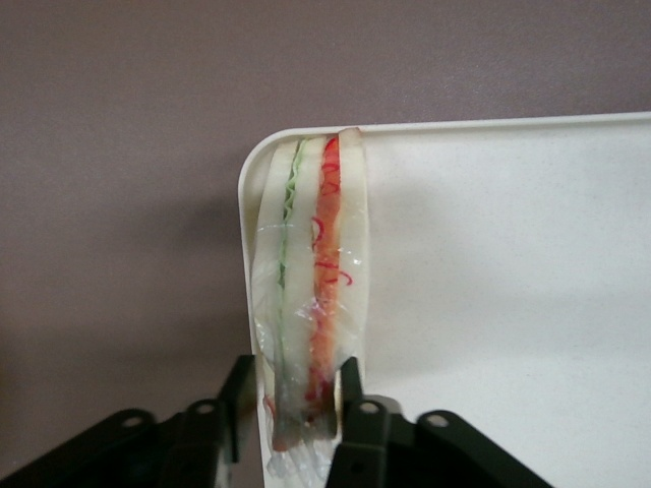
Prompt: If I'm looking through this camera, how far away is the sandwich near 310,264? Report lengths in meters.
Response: 0.158 m.

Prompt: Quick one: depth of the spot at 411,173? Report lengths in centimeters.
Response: 21.6 cm.

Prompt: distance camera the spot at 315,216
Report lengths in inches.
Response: 6.6 in.

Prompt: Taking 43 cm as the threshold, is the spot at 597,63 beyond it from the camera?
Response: Nope.

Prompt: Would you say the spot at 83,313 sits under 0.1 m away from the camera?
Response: Nope.

